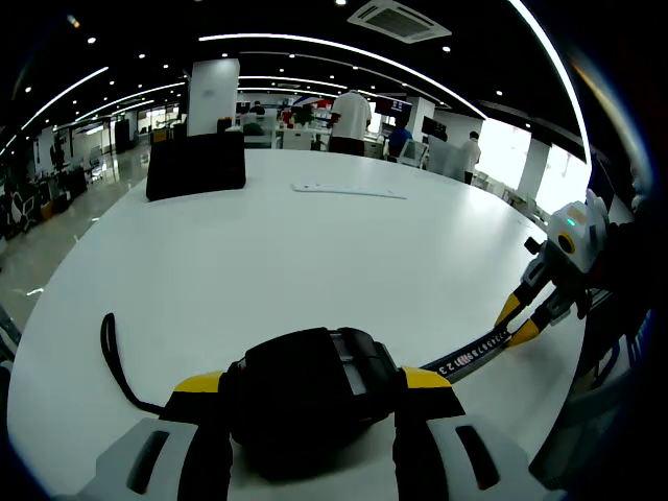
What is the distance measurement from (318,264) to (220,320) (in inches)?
5.07

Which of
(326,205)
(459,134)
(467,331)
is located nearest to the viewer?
(467,331)

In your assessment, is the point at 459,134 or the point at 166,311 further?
the point at 459,134

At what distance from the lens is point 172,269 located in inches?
8.41

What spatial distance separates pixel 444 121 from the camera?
5015 mm

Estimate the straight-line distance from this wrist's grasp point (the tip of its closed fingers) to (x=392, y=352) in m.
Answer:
0.085

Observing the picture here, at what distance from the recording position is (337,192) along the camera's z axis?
48.0 centimetres

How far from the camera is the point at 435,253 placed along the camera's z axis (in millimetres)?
326

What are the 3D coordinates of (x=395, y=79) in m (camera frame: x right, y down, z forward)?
(1.903, -4.781, 4.033)

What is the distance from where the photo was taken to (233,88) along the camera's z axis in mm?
3548

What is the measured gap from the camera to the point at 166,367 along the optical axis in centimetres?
12.8

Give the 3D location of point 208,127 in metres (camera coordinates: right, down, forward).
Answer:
(-2.554, -3.067, 3.828)

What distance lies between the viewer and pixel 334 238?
31.3 cm

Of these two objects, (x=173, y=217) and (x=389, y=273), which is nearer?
(x=389, y=273)

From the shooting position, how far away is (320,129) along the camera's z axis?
120.21 inches

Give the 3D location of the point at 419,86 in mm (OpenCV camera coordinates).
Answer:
(2547, -4657, 3977)

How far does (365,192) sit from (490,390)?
0.477m

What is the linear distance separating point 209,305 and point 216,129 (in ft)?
17.482

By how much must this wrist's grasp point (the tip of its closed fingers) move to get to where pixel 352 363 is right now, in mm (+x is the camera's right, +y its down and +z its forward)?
(7, -23, -43)

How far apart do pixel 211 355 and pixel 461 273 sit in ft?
1.101

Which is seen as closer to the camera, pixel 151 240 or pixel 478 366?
pixel 478 366

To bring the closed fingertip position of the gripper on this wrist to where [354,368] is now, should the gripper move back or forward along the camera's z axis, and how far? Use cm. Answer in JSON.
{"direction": "back", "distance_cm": 4.5}

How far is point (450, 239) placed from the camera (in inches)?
15.02

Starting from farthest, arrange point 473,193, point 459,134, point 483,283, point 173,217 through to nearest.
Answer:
point 459,134, point 473,193, point 173,217, point 483,283

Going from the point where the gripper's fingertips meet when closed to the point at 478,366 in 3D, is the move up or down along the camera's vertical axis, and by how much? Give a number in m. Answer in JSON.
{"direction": "down", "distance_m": 0.043}

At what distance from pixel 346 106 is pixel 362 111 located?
22.0 cm

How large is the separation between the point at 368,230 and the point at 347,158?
0.698m
